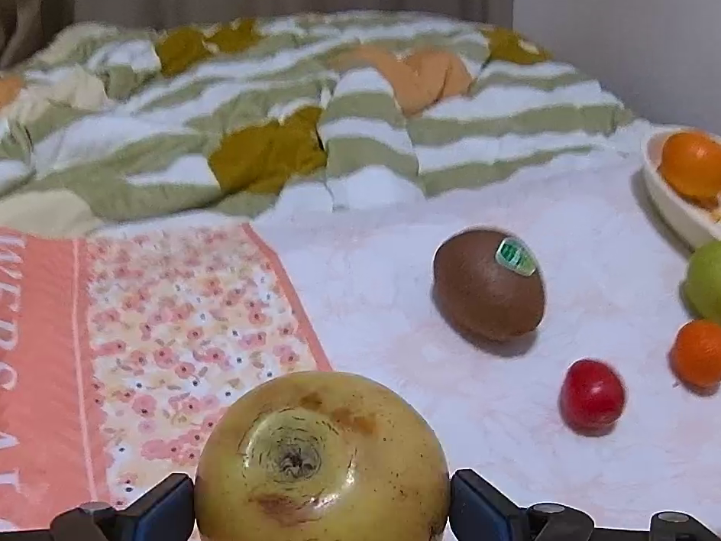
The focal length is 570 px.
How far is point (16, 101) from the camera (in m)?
0.77
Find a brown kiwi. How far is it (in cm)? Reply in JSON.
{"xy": [485, 277], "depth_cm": 25.6}
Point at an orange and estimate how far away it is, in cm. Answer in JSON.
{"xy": [702, 356], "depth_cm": 24.5}
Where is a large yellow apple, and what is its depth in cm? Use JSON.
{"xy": [320, 481], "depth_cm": 12.4}
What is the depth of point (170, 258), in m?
0.33
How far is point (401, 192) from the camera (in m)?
0.61
